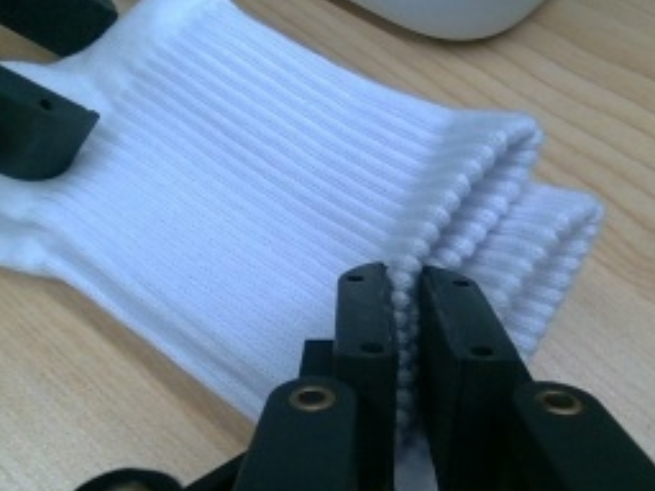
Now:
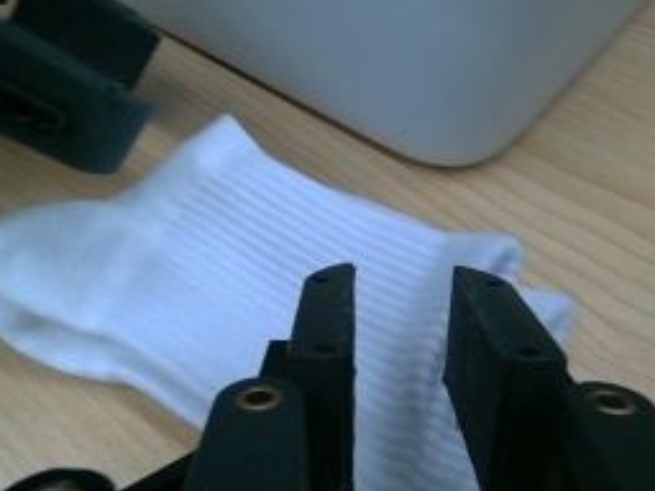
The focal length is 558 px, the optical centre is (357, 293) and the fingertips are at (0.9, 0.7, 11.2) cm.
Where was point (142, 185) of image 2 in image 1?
[90, 46]
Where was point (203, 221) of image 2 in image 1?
[159, 91]
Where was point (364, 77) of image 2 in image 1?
out of view
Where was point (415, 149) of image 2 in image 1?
[415, 22]
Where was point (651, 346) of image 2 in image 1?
out of view
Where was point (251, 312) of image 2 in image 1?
[210, 203]
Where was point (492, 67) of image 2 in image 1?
out of view
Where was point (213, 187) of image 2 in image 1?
[173, 51]
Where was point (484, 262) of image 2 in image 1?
[492, 149]
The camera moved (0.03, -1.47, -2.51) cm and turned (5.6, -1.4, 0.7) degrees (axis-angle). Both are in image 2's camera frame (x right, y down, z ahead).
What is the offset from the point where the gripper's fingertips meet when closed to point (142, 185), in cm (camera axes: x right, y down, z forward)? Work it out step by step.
In image 1: (90, 46)
Lens distortion: small
Corrected for the turn = (90, 46) rotated by (-5.6, 1.4, -0.7) degrees = (113, 114)
Disparity in y = 114 − 185 = -71 px
Pixels from centre = 114 − 293 = -179 px
Depth = (focal length × move down − pixels from centre × move ahead) / disparity = (558 × (-1.47) − (-179) × (-2.51)) / (-71) = (-820.26 − 449.29) / (-71) = -1269.55 / (-71) = 17.9 cm
Right of the camera = (x − centre x) × depth / focal length = (142 − 357) × 17.9 / 558 = -6.9 cm
Down from the camera = (y − centre y) × depth / focal length = (185 − 293) × 17.9 / 558 = -3.5 cm
From the fingertips = (right, down, depth) − fingertips = (-6.9, -3.5, 17.9) − (0.9, 0.7, 11.2) = (-7.8, -4.2, 6.7) cm
Would the fingertips close on that exact spot? no
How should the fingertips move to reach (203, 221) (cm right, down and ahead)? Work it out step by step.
In image 1: (159, 91)
Lens distortion: small
Corrected for the turn = (159, 91) rotated by (-5.6, 1.4, -0.7) degrees = (178, 154)
Disparity in y = 154 − 221 = -67 px
Pixels from centre = 154 − 293 = -139 px
Depth = (focal length × move down − pixels from centre × move ahead) / disparity = (558 × (-1.47) − (-139) × (-2.51)) / (-67) = (-820.26 − 348.89) / (-67) = -1169.15 / (-67) = 17.5 cm
Right of the camera = (x − centre x) × depth / focal length = (203 − 357) × 17.5 / 558 = -4.8 cm
Down from the camera = (y − centre y) × depth / focal length = (221 − 293) × 17.5 / 558 = -2.3 cm
From the fingertips = (right, down, depth) − fingertips = (-4.8, -2.3, 17.5) − (0.9, 0.7, 11.2) = (-5.7, -3.0, 6.3) cm
Would the fingertips close on that exact spot? no
